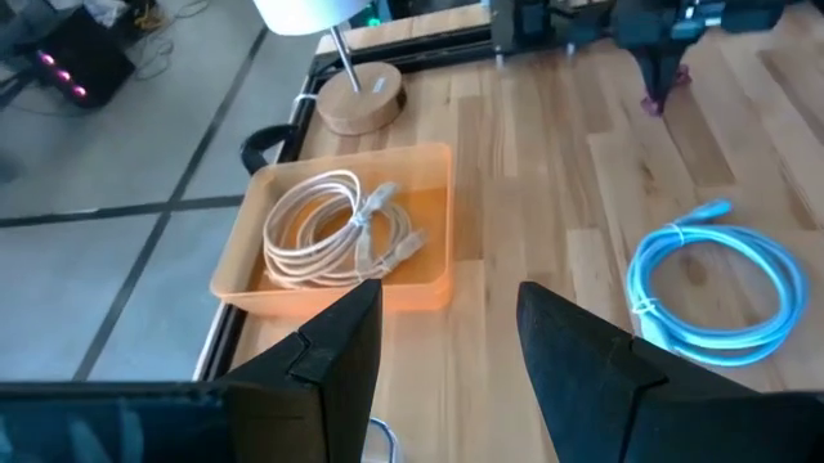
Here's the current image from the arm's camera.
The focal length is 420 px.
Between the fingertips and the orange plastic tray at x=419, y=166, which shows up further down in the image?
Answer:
the fingertips
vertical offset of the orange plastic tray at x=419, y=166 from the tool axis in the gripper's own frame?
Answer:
down 40 mm
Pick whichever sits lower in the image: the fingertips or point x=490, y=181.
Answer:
the fingertips
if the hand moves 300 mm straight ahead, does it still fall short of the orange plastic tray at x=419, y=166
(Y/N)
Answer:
Y
